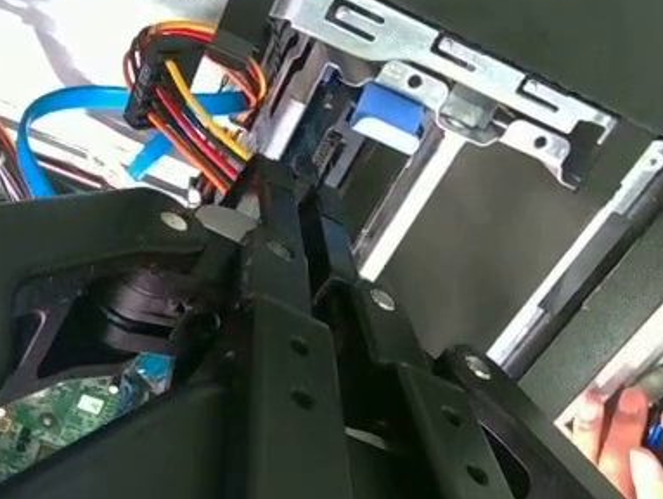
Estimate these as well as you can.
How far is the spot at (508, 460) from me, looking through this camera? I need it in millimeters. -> about 111 millimetres
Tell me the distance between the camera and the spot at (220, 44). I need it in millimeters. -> about 144 millimetres
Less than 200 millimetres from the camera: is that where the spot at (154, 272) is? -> yes
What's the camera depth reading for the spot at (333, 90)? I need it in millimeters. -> about 176 millimetres
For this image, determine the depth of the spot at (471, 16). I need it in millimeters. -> about 144 millimetres
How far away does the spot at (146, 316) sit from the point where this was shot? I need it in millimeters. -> about 108 millimetres
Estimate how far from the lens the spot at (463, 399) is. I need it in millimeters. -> about 102 millimetres
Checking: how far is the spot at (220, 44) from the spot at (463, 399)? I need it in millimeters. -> about 88 millimetres
